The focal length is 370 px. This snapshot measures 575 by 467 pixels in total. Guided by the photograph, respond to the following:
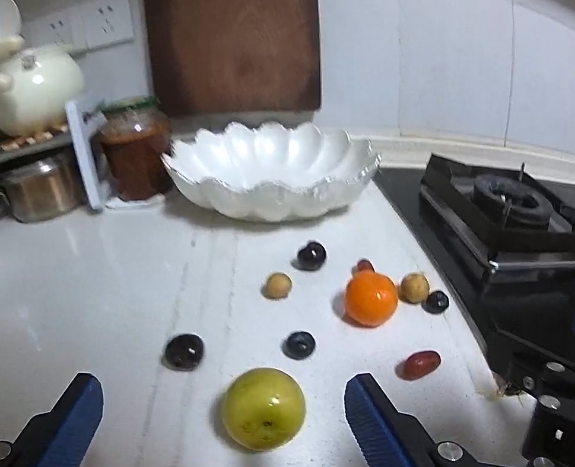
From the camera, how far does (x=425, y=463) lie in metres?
0.066

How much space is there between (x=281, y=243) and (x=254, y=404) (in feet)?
0.768

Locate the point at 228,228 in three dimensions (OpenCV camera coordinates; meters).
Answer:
(-0.068, -0.006, 0.424)

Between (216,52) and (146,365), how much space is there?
1.539ft

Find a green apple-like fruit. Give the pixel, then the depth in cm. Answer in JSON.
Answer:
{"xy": [264, 417], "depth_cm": 17.5}

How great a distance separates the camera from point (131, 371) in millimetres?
239

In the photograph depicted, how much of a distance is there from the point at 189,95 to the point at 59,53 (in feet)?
0.716

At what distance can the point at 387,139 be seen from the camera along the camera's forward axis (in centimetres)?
62.9

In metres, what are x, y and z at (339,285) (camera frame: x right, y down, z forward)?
(0.048, 0.047, 0.335)

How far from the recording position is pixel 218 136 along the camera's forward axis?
0.562m

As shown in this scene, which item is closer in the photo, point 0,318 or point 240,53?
point 0,318

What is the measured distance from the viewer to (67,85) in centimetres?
43.1

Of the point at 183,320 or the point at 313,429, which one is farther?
the point at 183,320

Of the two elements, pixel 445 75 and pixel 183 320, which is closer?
pixel 183 320

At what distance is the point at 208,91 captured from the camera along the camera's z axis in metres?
0.543

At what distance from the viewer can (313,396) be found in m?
0.228

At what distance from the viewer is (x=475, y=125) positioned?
635mm

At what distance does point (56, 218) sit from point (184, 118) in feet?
0.883
